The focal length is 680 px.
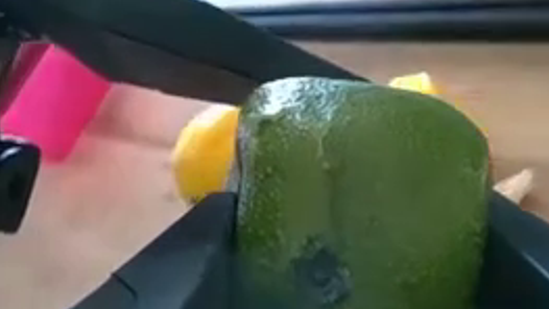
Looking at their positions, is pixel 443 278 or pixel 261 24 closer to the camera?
pixel 443 278

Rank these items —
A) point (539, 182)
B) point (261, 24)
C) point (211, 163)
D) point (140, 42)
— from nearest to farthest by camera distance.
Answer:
point (140, 42)
point (539, 182)
point (211, 163)
point (261, 24)

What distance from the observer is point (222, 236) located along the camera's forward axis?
8.6 cm

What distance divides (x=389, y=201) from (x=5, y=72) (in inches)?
3.69

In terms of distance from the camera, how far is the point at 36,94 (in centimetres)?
54.4

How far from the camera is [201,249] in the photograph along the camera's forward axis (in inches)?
3.22

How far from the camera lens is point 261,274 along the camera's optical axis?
9.2 centimetres

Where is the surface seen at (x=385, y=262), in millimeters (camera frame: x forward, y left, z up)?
(89, -15, -14)

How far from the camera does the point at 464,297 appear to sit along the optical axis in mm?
91

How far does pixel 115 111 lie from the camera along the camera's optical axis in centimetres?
56.7

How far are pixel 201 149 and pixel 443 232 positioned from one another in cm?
31.0

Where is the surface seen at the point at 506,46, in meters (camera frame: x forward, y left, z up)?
(0.354, -0.124, 0.057)

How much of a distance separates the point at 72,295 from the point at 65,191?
4.19 inches

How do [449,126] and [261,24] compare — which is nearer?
[449,126]

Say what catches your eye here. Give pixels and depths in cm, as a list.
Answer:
- green lime (362,224): 9.0 cm

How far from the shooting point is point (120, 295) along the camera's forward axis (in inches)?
2.77

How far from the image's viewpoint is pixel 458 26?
367 millimetres

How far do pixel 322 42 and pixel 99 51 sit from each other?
0.33m
